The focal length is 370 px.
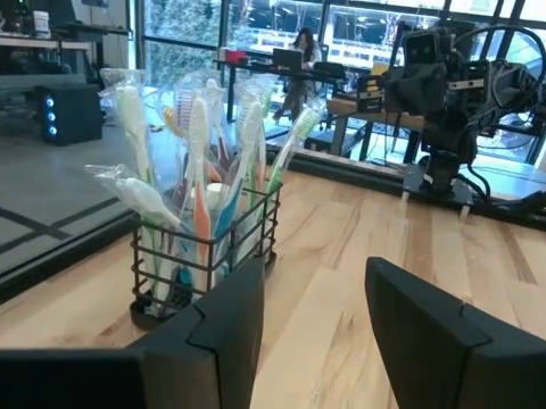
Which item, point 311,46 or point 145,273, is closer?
point 145,273

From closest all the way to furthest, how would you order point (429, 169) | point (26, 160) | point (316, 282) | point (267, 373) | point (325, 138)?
point (267, 373) < point (316, 282) < point (429, 169) < point (325, 138) < point (26, 160)

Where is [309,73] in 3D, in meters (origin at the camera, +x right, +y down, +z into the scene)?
(0.381, -1.348, 3.774)

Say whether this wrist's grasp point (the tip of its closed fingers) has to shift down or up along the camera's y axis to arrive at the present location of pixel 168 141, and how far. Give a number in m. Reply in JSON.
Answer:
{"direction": "up", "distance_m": 0.065}

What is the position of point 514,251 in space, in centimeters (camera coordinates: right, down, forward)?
(35.9, 7.0, 53.0)

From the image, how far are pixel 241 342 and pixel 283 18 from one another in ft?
16.363

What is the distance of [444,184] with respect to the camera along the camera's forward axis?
0.662 m

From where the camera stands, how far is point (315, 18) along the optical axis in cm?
436.4

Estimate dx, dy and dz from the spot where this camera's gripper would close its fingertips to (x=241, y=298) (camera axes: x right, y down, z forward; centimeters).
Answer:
(-2.0, -0.1, -3.2)

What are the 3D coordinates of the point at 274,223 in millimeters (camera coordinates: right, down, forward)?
(2, 20, 402)

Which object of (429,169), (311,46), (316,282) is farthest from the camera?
(311,46)

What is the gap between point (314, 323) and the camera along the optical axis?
13.52 inches

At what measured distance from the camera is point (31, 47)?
9.998 ft

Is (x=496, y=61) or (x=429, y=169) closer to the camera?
(x=496, y=61)

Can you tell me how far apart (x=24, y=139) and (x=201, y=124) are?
148.30 inches

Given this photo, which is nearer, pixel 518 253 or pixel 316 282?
pixel 316 282

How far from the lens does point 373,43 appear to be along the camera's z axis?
4233 millimetres

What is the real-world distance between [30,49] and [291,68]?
7.722 feet

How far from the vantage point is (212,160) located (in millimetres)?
281

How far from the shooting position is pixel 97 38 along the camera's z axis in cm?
375.1

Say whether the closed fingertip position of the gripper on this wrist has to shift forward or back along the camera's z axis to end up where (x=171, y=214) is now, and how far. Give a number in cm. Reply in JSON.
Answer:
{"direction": "forward", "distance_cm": 14.8}

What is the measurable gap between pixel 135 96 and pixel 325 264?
290mm

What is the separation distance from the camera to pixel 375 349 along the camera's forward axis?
0.321 metres

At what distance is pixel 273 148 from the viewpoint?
2.677 feet

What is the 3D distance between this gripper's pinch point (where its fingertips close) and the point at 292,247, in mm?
364

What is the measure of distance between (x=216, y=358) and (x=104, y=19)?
15.542 ft

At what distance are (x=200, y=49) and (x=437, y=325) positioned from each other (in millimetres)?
5432
